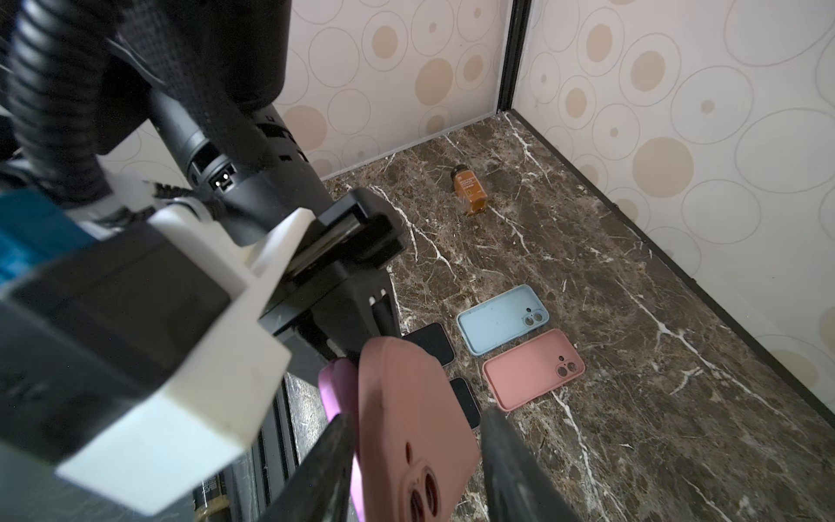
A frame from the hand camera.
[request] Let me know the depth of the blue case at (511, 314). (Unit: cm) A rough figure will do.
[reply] 52 centimetres
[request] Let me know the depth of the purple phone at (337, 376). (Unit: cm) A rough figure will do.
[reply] 12 centimetres
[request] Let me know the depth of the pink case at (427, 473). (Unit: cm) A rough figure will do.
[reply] 10 centimetres
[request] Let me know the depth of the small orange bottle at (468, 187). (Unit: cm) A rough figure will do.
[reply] 62 centimetres
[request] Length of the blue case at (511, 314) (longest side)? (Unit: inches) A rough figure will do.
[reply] 6 inches
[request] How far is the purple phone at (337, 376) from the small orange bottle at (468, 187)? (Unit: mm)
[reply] 549 millimetres
